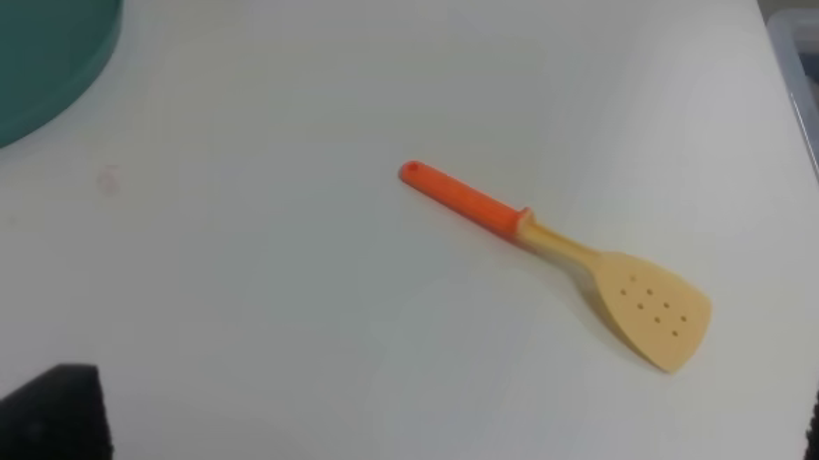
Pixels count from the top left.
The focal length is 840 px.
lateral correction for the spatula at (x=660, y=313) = right
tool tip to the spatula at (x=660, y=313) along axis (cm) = 25.8
